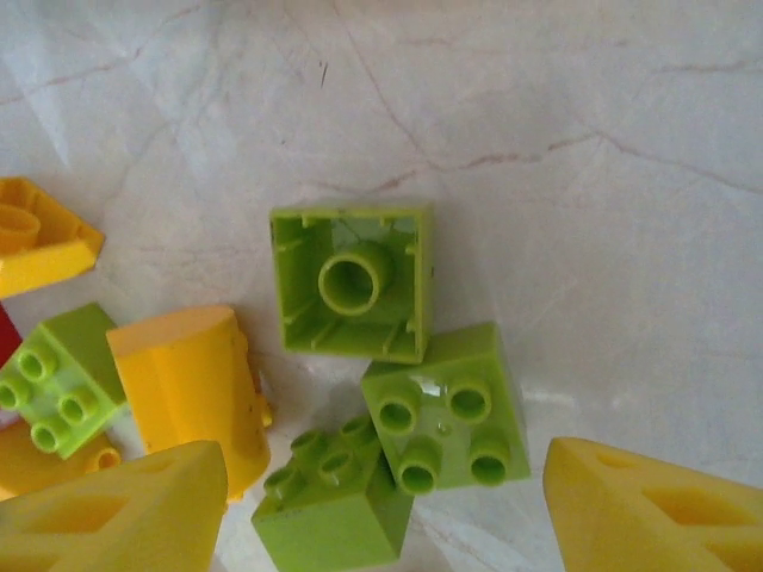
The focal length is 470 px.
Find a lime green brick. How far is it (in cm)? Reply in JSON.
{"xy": [332, 513], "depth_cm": 10.4}
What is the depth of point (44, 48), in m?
0.123
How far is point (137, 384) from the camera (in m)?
0.103
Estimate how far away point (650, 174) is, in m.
0.098
